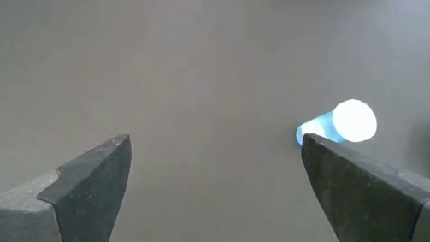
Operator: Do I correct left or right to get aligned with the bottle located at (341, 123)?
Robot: right
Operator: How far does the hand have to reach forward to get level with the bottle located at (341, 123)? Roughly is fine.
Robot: 0.07 m
